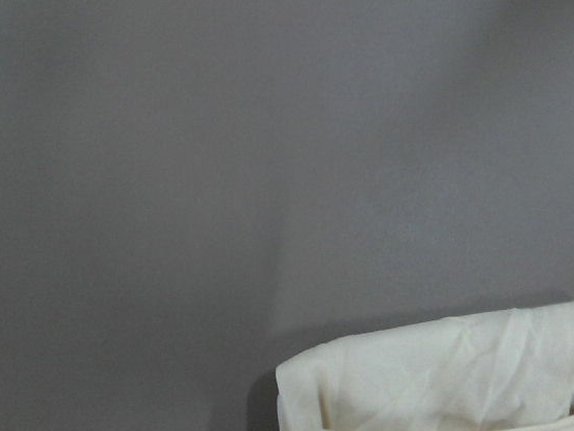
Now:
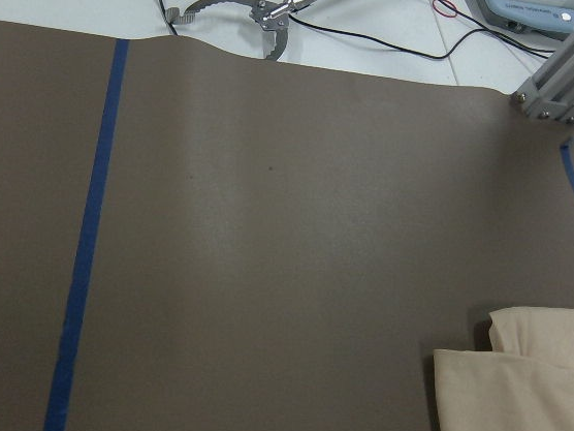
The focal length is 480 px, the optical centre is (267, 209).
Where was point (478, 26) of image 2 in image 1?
out of view
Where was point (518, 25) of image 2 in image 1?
out of view
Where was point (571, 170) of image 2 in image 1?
out of view
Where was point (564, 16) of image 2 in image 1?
out of view
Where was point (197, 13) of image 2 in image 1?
out of view
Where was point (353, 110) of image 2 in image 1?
out of view
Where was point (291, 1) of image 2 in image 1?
out of view
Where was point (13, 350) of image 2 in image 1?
out of view
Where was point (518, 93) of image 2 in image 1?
out of view
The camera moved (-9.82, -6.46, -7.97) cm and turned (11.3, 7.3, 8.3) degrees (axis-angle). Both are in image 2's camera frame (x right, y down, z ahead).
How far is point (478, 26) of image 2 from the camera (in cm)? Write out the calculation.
Match in image 1: out of view, so can't triangulate
Depth ≈ 71.2 cm
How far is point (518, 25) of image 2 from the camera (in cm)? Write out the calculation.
Match in image 1: out of view, so can't triangulate
Depth ≈ 71.1 cm
